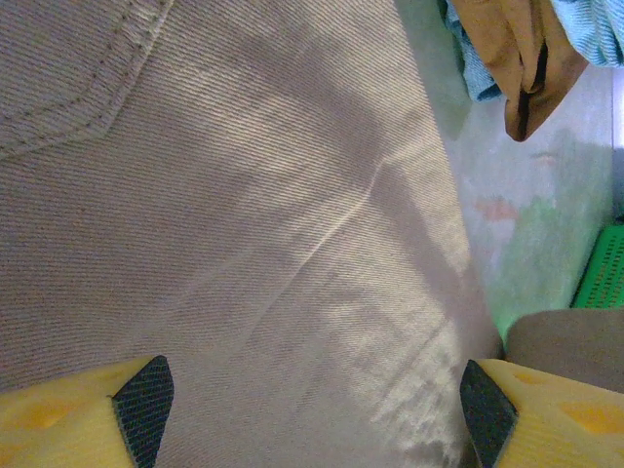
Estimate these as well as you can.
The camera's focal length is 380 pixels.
the point at (38, 195) distance from viewpoint (mm) = 99
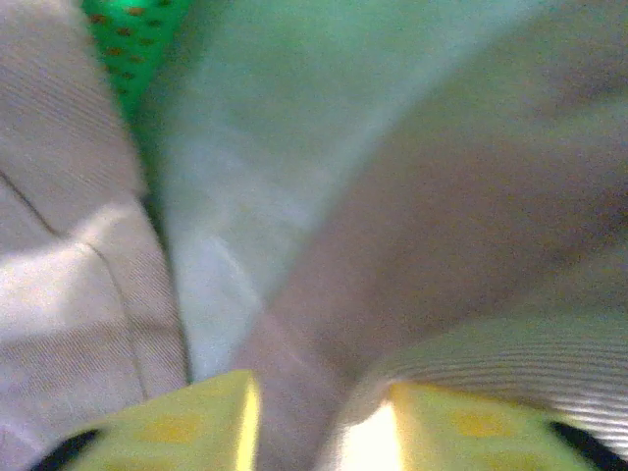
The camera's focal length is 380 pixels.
the point at (383, 226) distance from viewpoint (mm) = 131
